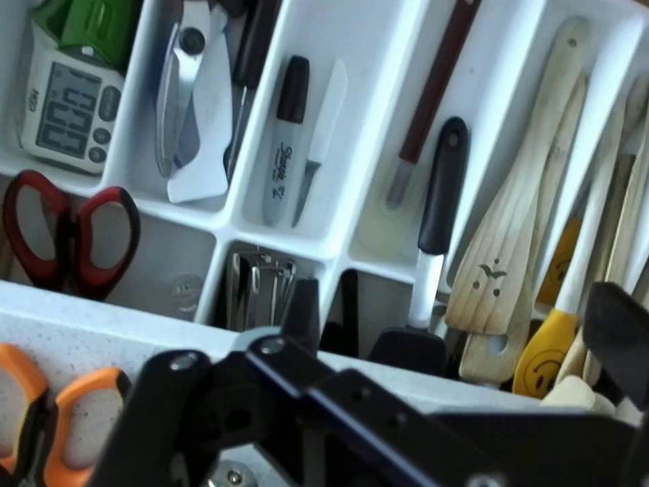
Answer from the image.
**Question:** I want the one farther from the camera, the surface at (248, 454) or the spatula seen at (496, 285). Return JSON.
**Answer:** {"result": "spatula seen at (496, 285)"}

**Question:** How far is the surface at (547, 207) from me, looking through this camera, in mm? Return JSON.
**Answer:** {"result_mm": 434}

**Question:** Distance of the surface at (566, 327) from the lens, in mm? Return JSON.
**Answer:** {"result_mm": 442}

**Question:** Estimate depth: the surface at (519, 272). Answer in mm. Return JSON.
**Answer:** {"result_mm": 429}

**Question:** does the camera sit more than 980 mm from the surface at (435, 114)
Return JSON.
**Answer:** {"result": false}

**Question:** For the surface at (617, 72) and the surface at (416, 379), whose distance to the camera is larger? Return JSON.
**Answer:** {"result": "surface at (617, 72)"}

